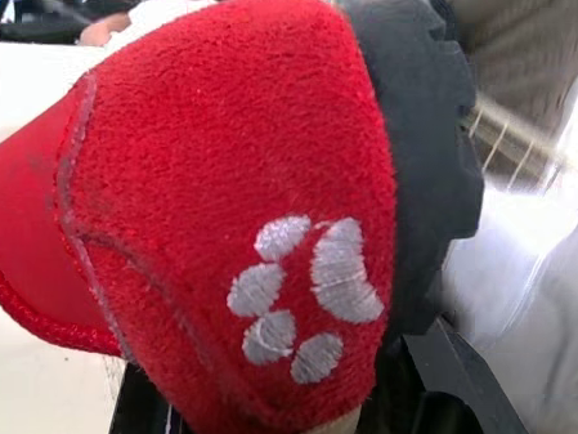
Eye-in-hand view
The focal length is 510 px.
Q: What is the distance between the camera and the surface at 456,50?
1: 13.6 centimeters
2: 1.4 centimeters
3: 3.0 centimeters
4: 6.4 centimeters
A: 4: 6.4 centimeters
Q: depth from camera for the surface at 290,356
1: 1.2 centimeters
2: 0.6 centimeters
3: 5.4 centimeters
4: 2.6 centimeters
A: 3: 5.4 centimeters
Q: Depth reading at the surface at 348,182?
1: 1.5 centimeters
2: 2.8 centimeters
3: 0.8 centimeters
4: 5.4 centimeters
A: 4: 5.4 centimeters
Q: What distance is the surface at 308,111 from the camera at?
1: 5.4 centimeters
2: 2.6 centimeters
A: 1: 5.4 centimeters
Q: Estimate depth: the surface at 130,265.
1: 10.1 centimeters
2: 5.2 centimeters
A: 2: 5.2 centimeters
